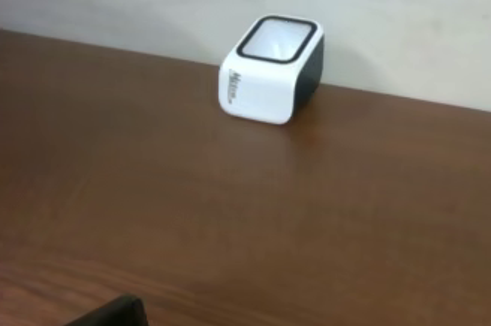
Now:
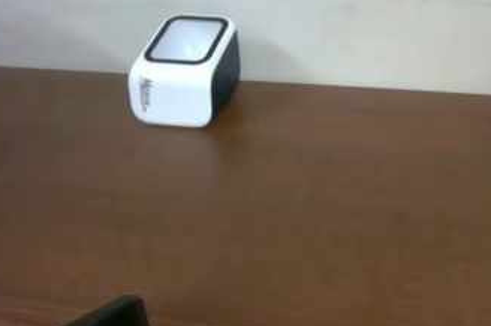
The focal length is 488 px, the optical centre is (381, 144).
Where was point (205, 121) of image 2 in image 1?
[285, 120]
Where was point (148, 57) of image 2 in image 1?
[240, 52]
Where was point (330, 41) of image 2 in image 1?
[411, 54]
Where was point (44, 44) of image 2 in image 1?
[145, 29]
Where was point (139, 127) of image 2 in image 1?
[223, 118]
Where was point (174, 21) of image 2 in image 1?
[267, 20]
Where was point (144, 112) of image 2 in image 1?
[229, 104]
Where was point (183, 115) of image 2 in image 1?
[265, 111]
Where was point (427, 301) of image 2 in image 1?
out of view
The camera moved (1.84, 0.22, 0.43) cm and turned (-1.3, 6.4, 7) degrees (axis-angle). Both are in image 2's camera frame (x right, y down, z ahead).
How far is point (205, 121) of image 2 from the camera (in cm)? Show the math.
Match in image 1: (285, 120)
Lens distortion: small
With the camera's turn undone = (285, 120) rotated by (1.3, -6.4, -7) degrees = (224, 124)
Parallax in x = 224 - 205 = 19 px
Pixels from centre = 224 - 381 = -157 px
Depth = (focal length × move right - pixels from centre × move ahead) / parallax = (488 × 1.84 - (-157) × 0.43) / 19 = (897.92 - (-67.51)) / 19 = 965.43 / 19 = 50.8 cm
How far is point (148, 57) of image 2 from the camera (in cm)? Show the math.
Match in image 1: (240, 52)
Lens distortion: small
With the camera's turn undone = (240, 52) rotated by (1.3, -6.4, -7) degrees = (167, 59)
Parallax in x = 167 - 148 = 19 px
Pixels from centre = 167 - 381 = -214 px
Depth = (focal length × move right - pixels from centre × move ahead) / parallax = (488 × 1.84 - (-214) × 0.43) / 19 = (897.92 - (-92.02)) / 19 = 989.94 / 19 = 52.1 cm
